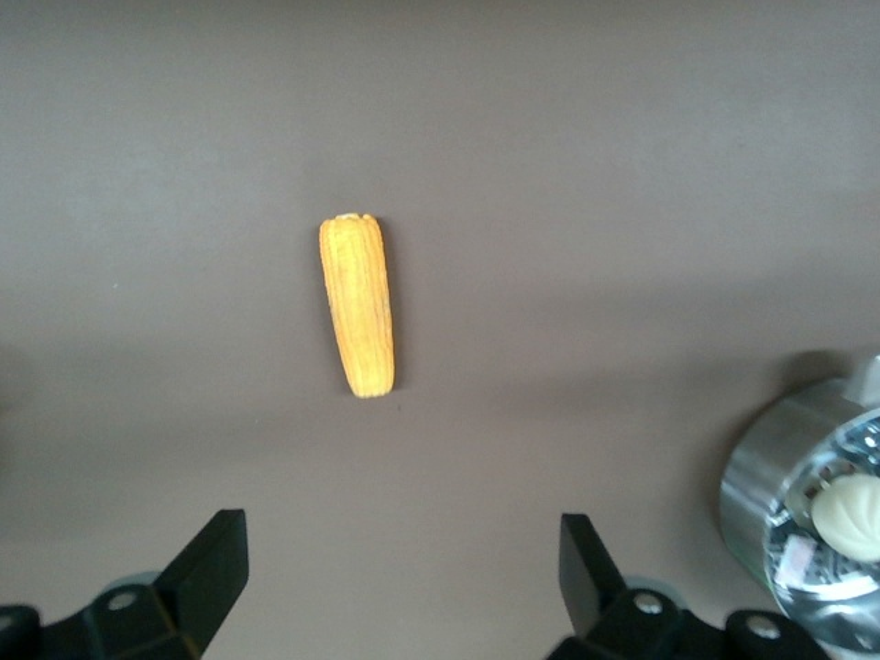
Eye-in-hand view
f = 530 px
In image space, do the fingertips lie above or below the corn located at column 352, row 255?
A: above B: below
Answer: B: below
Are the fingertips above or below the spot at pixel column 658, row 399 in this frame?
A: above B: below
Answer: B: below
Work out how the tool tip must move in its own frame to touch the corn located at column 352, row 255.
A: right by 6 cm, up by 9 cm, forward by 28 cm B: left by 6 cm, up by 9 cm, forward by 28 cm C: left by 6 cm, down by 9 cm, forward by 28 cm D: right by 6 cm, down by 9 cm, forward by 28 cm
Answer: B: left by 6 cm, up by 9 cm, forward by 28 cm
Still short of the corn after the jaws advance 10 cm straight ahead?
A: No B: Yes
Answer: B: Yes
